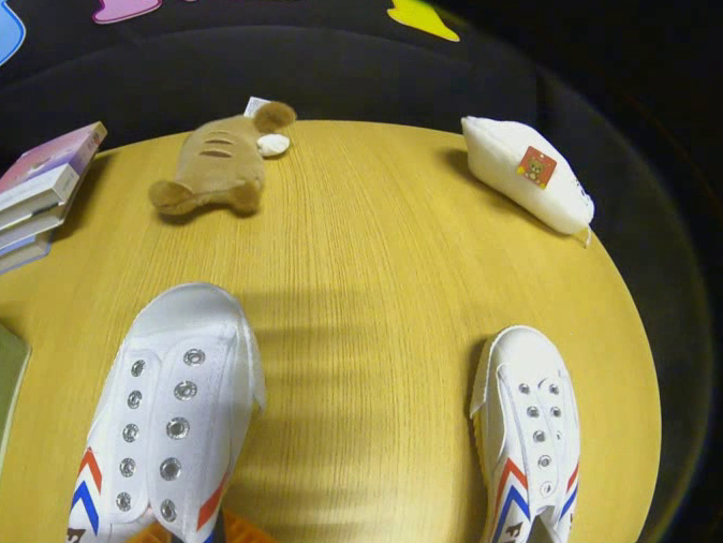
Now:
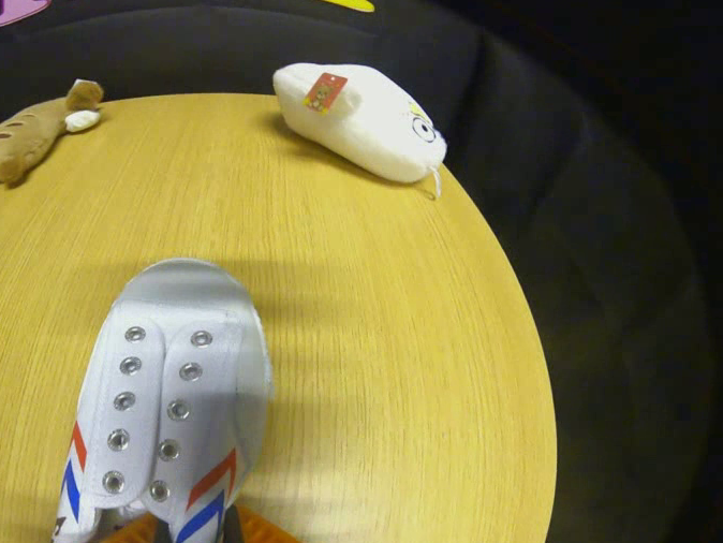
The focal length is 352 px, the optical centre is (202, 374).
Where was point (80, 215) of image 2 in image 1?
[372, 259]
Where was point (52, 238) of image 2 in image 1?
[359, 283]
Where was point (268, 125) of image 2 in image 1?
[451, 165]
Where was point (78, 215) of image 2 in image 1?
[369, 258]
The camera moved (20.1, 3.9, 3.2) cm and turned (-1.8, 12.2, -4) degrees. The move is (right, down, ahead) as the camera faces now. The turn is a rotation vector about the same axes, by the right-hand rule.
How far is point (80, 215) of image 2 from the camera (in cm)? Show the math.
Match in image 1: (372, 259)
Lens distortion: too large to triangulate
Depth ≈ 25.9 cm
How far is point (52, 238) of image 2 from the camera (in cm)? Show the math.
Match in image 1: (359, 283)
Lens distortion: too large to triangulate
Depth ≈ 25.0 cm
